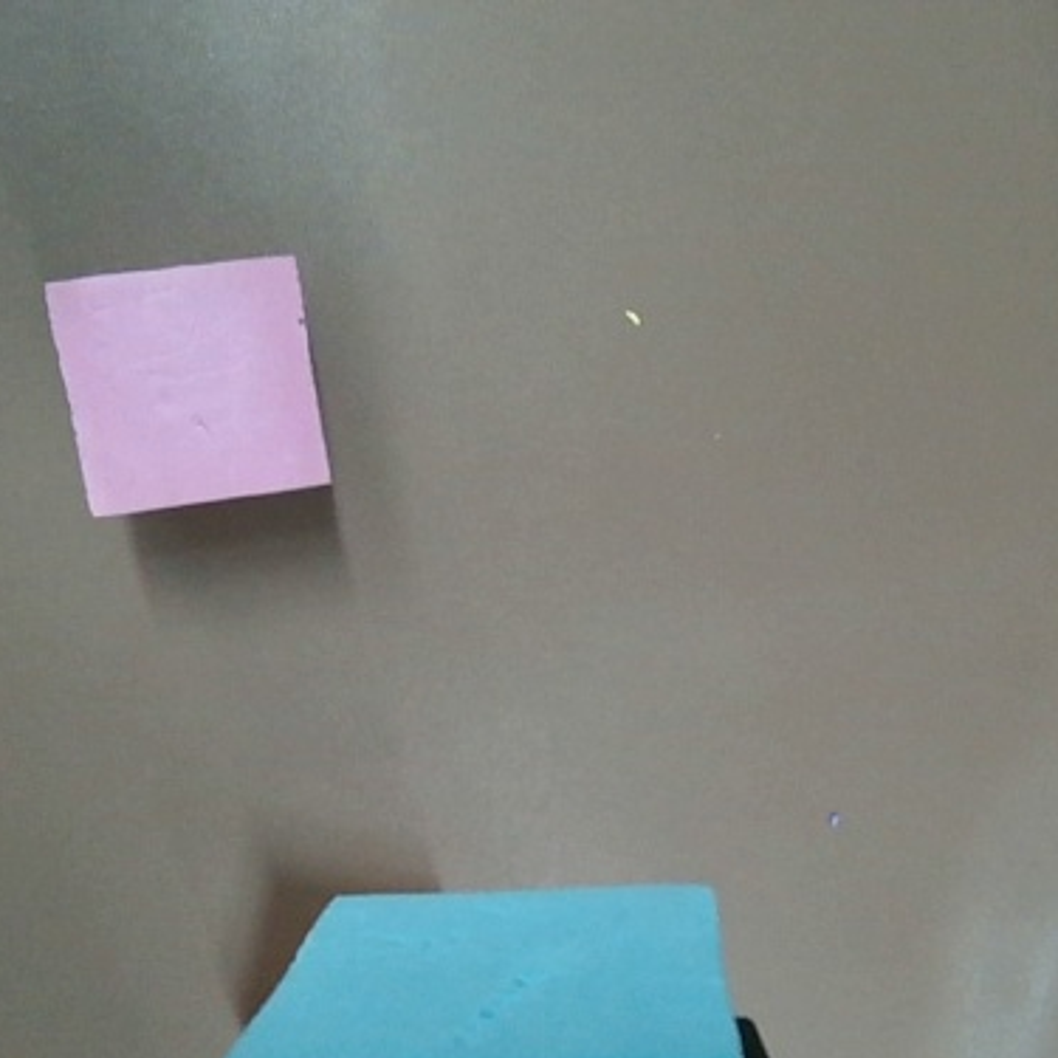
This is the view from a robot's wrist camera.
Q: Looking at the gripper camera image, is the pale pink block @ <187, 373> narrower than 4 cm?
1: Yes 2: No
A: 2
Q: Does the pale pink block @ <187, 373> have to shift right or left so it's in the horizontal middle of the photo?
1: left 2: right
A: 2
